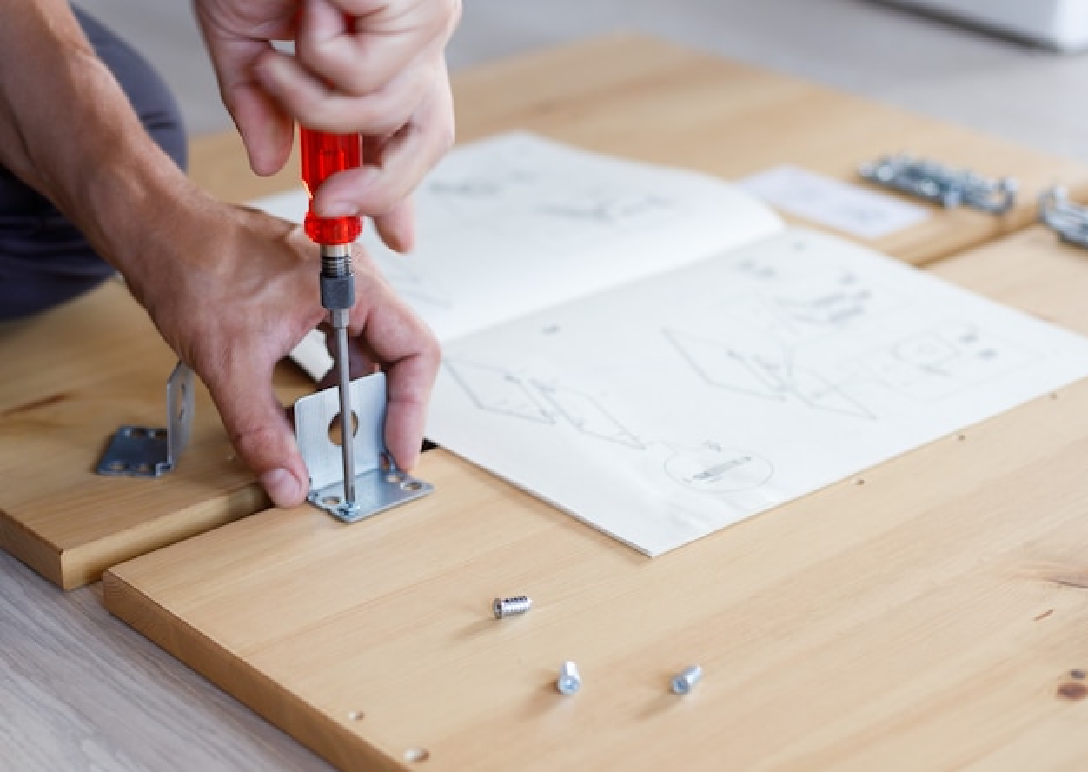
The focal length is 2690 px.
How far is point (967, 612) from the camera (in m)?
1.187
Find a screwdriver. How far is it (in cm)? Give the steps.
Location: (334, 266)
Edges: (327, 134), (348, 510)
Size in the image = √((348 − 327)² + (510 − 134)²) = 377 px
Actual size ≈ 16.5 cm
Depth = focal length × actual size ÷ size in the image = 2690 × 16.5 ÷ 377 = 117.7 cm
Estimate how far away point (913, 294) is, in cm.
149.5
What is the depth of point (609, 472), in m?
1.299
